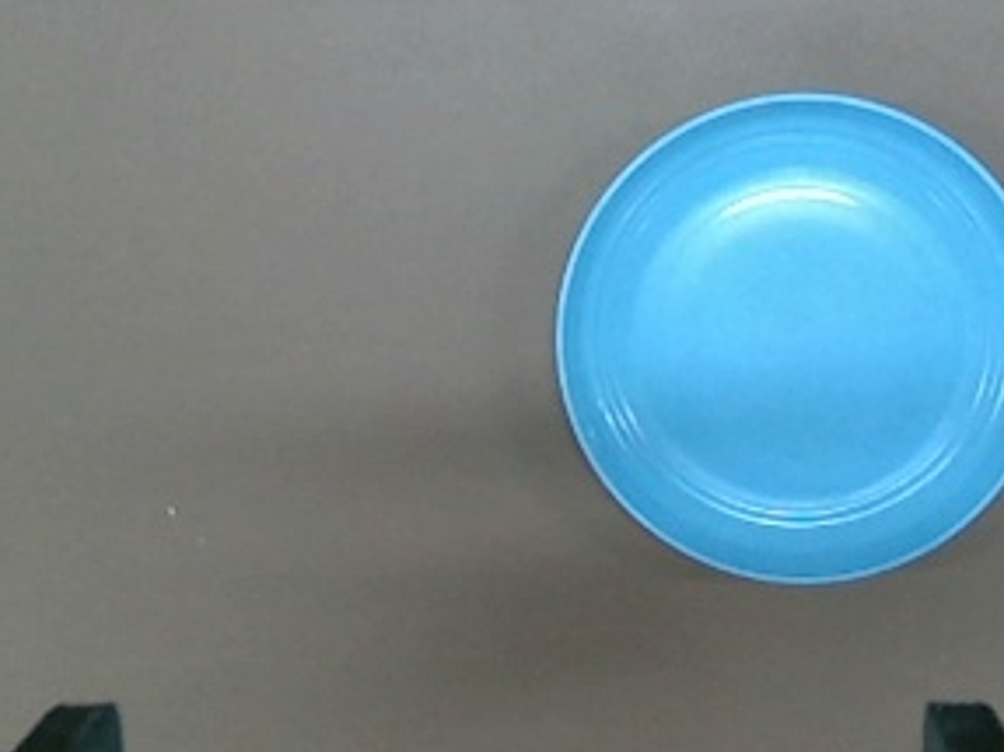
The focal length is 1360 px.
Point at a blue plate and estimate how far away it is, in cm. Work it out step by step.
Pixel: (806, 302)
Opposite edges: (804, 96), (804, 582)
Size in the image = 582 − 96 = 486 px
Actual size ≈ 19.8 cm
Distance = focal length × actual size ÷ size in the image = 1360 × 19.8 ÷ 486 = 55.4 cm
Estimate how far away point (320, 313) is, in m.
0.578
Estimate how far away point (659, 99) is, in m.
0.566
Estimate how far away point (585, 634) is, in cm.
58.0
